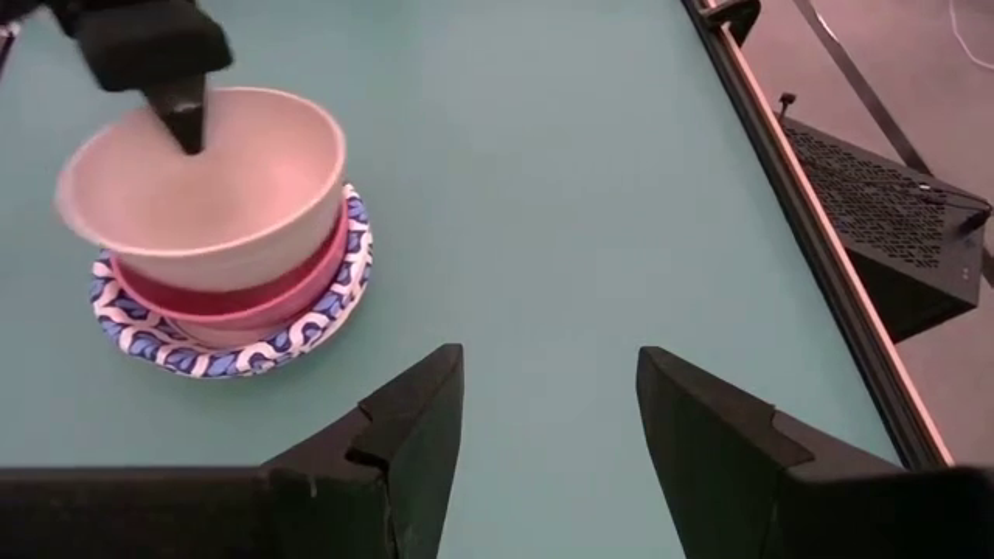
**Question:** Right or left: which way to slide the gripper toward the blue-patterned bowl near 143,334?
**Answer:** My answer: left.

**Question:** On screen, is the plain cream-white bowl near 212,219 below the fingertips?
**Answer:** No.

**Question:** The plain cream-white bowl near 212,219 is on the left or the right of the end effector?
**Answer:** Left, judging by the image.

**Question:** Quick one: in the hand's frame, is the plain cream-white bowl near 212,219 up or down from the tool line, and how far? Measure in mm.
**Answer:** It's 22 mm down.

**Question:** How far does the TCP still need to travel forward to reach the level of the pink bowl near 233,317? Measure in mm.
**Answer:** Approximately 176 mm.

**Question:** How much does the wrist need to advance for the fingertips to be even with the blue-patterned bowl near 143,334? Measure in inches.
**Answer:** Roughly 7.7 in ahead of the tips.

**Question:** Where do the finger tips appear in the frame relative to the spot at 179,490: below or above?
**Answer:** The finger tips appear above the spot at 179,490 in the frame.

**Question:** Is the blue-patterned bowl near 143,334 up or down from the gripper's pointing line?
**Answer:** The gripper should go down.

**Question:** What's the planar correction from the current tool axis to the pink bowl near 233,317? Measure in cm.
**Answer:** Shift 17.2 cm left and 6.7 cm down.

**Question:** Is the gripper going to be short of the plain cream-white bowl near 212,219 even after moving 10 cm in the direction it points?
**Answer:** Yes.

